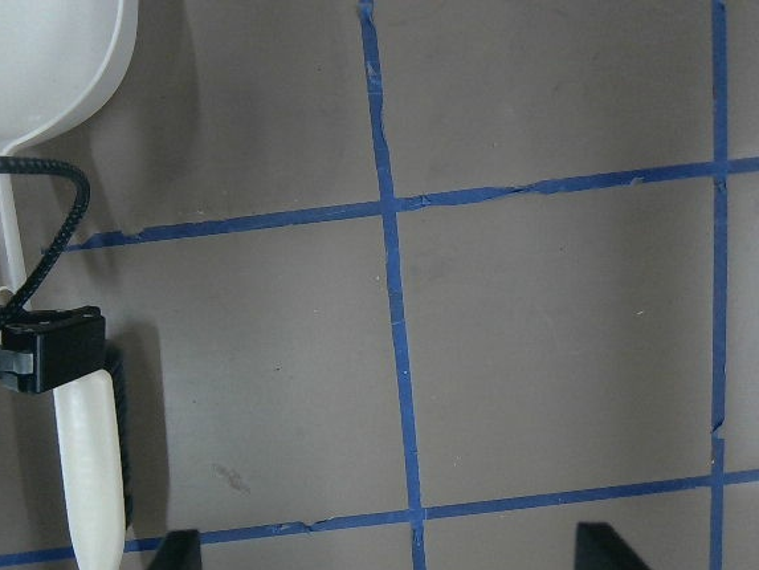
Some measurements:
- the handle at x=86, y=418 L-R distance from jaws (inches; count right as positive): -7.0
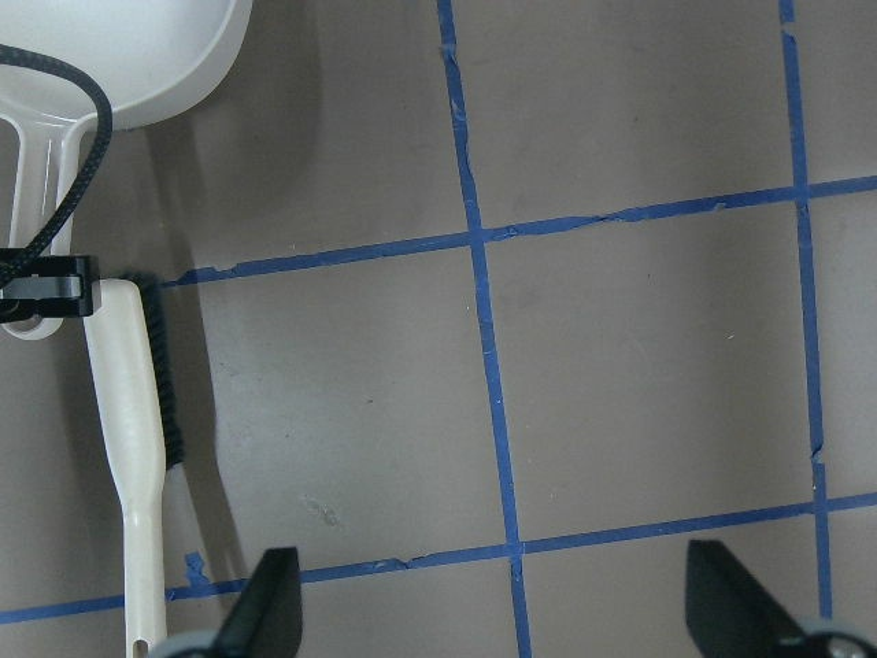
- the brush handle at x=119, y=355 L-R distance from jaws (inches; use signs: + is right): -8.8
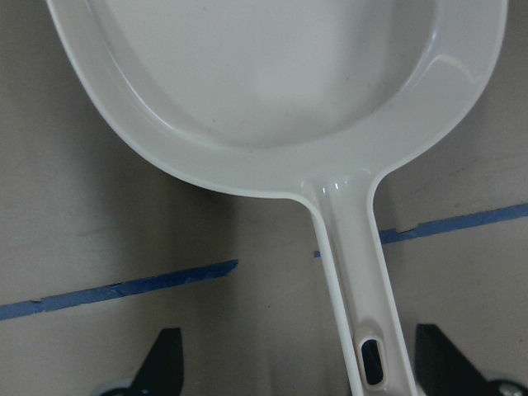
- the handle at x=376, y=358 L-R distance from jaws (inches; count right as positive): +1.4
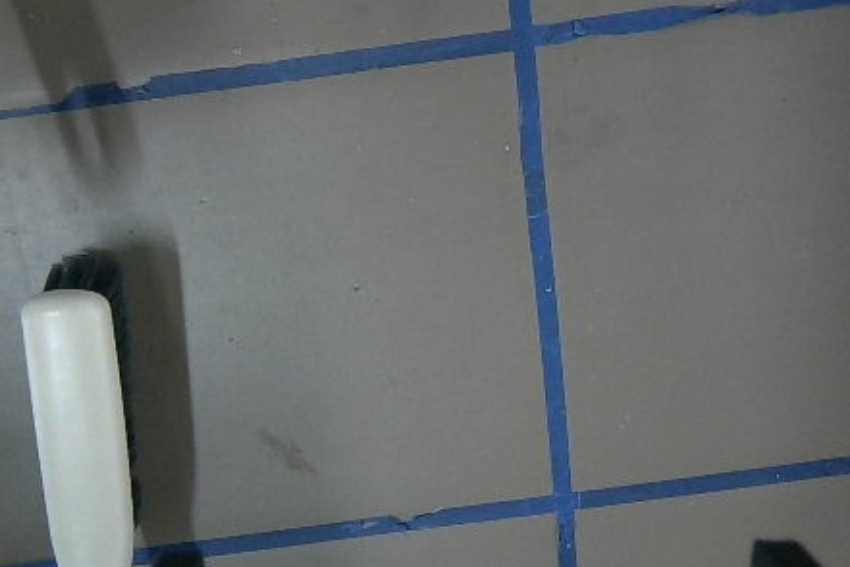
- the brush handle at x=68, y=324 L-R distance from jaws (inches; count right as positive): -6.2
